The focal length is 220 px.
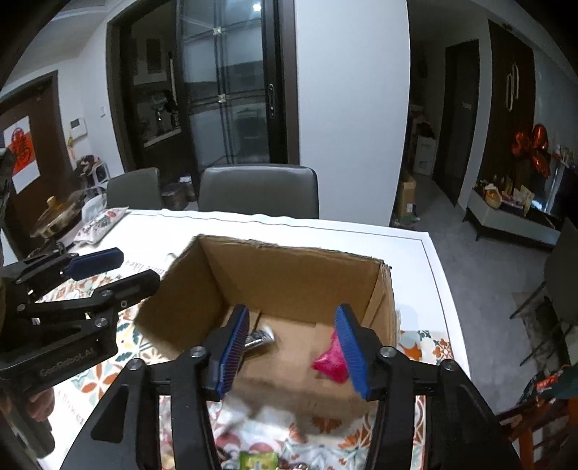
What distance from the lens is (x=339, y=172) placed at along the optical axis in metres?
1.21

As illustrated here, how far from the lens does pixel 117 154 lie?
1.35 meters

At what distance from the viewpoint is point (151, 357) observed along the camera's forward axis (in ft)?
0.91

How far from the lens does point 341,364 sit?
0.24m

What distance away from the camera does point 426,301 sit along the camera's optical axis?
1.136 feet

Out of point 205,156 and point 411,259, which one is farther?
point 205,156

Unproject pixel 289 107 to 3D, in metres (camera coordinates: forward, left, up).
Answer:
(1.024, 0.017, 0.755)

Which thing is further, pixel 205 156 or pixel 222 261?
pixel 205 156

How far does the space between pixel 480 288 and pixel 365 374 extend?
175.0 cm

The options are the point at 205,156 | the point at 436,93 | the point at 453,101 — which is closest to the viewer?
the point at 205,156

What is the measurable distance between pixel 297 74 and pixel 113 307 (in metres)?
1.23

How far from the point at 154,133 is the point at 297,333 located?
117.80 inches

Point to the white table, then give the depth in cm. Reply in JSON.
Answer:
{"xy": [415, 260], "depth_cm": 43.0}

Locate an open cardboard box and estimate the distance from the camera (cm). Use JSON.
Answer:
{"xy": [289, 267], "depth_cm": 25.3}

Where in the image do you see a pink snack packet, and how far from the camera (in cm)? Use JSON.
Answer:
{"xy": [331, 359], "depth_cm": 24.0}

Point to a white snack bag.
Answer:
[99,222]

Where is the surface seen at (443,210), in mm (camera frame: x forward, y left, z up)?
(1995, -1641, 416)

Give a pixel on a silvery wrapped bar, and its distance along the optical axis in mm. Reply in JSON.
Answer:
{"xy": [260, 340], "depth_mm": 282}

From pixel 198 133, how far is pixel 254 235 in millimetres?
1242

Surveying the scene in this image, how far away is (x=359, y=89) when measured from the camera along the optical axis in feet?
2.89

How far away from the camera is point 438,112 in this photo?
2.24 meters

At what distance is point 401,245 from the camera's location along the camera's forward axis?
471 mm
